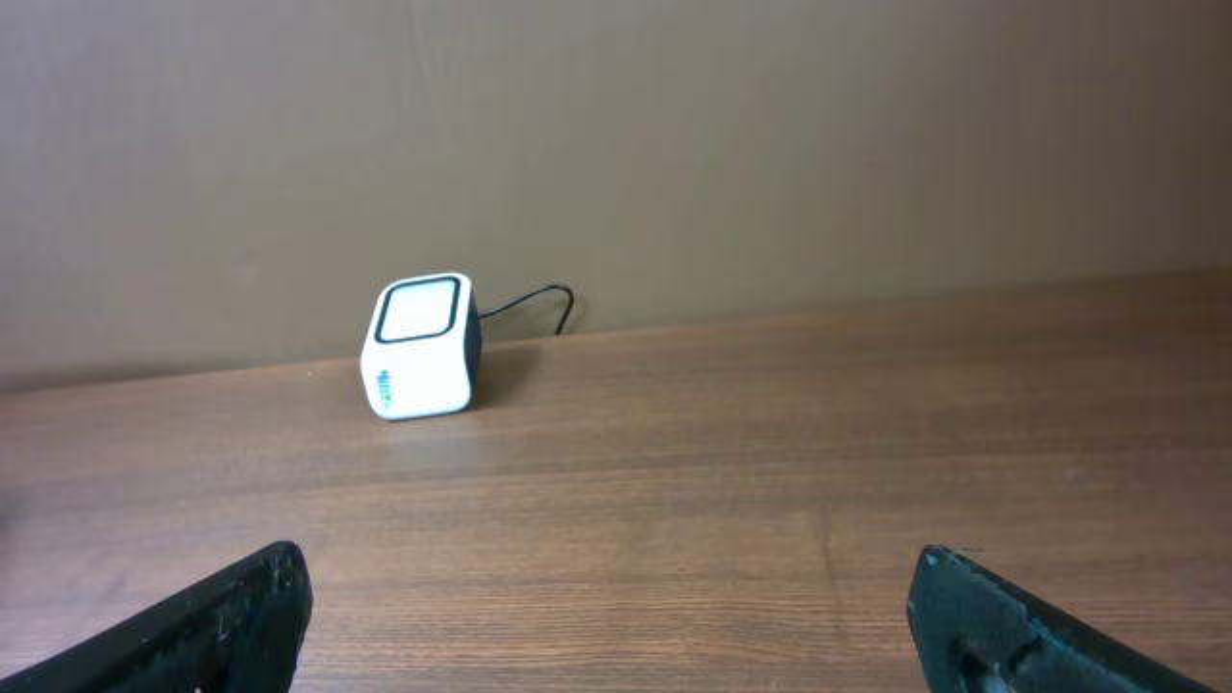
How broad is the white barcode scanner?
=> 0.098 m.
